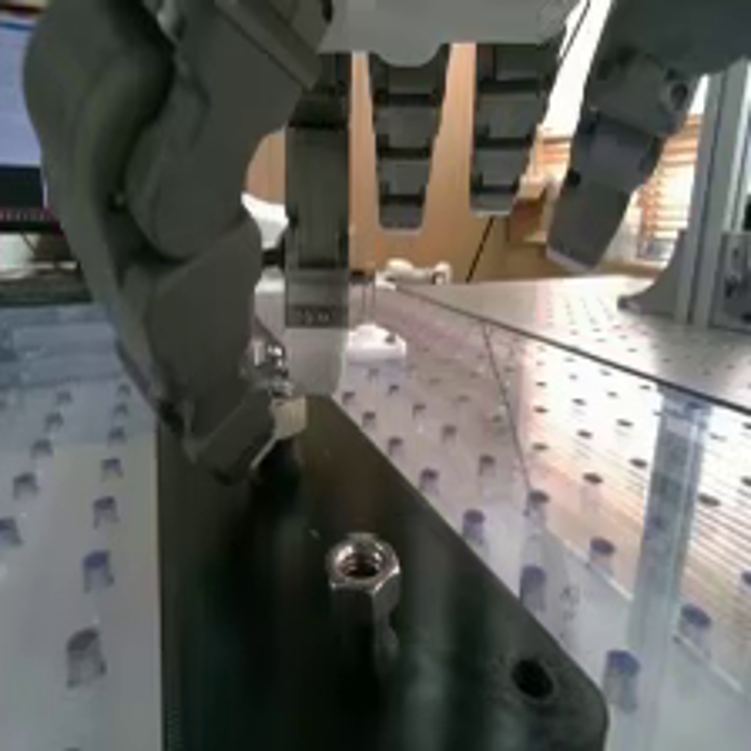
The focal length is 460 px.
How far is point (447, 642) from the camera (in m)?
0.087
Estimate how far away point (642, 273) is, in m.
2.610
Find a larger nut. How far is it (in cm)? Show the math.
Pixel: (353, 578)
Edge pixels: (329, 585), (399, 573)
Size in pixels = sqrt((399 - 329)^2 + (585 - 573)^2) = 71 px
Physical size: about 1.2 cm
Distance from the camera = focal length * physical size / size in pixels = 460 * 1.2 / 71 = 7.8 cm
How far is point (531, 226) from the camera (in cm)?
320.6
